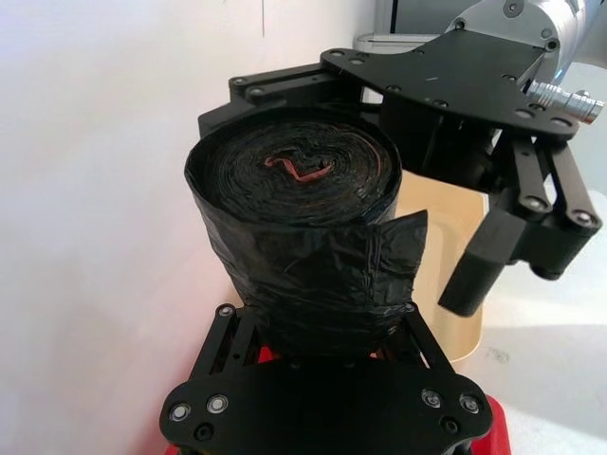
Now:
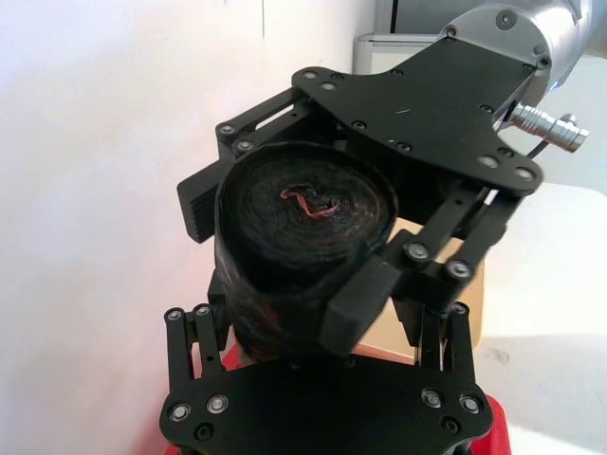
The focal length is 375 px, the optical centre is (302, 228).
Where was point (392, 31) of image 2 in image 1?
[392, 32]
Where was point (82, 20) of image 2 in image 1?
[80, 16]
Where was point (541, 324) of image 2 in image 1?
[541, 324]
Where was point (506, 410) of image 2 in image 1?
[506, 410]
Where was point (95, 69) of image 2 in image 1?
[93, 65]
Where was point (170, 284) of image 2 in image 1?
[168, 283]
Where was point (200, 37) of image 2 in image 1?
[199, 35]
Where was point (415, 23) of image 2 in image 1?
[415, 24]
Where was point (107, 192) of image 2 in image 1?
[105, 189]
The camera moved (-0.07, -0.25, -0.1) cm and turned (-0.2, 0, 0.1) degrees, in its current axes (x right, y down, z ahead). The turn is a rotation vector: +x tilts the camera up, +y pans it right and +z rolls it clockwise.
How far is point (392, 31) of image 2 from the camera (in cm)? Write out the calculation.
In image 1: (392, 32)
Lens distortion: small
Without the rotation = (392, 32) rotated by (0.2, 0, -0.1) degrees = (392, 30)
Shift in y = 30 − 31 = -1 px, too small to triangulate
Depth by eye ≈ 132.6 cm
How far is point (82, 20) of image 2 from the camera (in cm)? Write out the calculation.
In image 1: (80, 16)
Lens distortion: small
Without the rotation = (80, 16) rotated by (0.2, 0, -0.1) degrees = (79, 15)
Shift in y = 15 − 20 = -5 px, too small to triangulate
Depth by eye ≈ 21.1 cm
